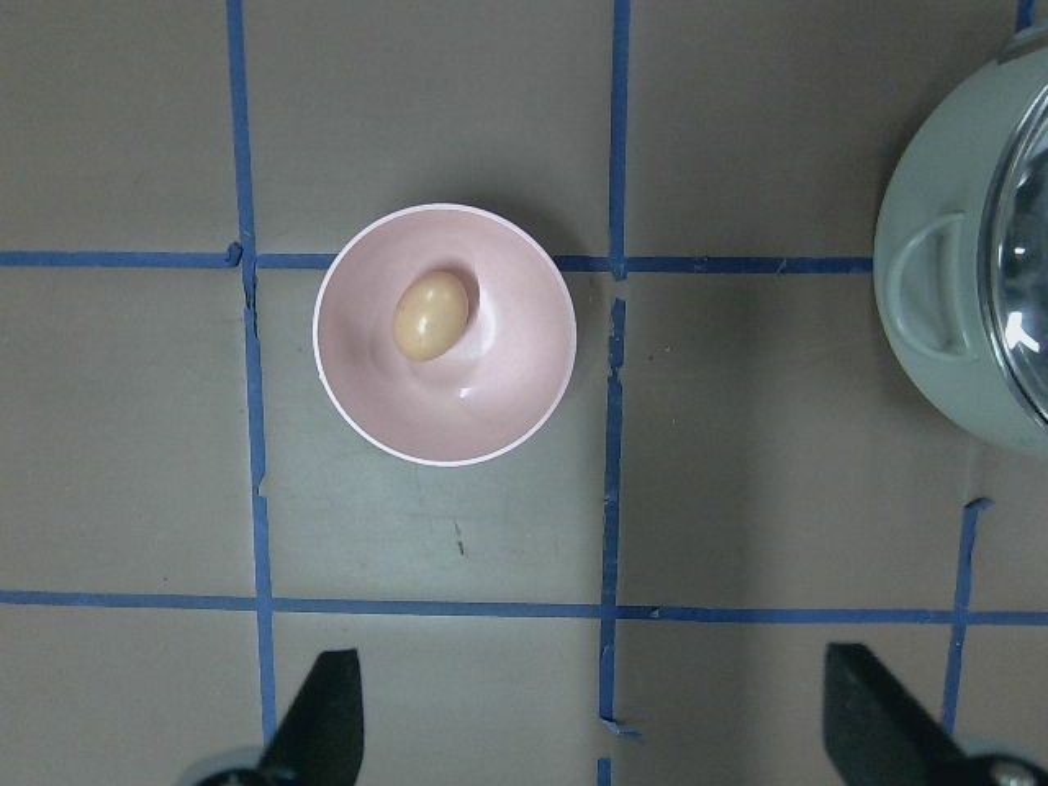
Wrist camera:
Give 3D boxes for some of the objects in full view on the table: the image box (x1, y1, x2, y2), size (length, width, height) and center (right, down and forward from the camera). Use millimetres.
pink bowl: [313, 205, 576, 467]; [147, 144, 68]; [-45, -37, 460] mm

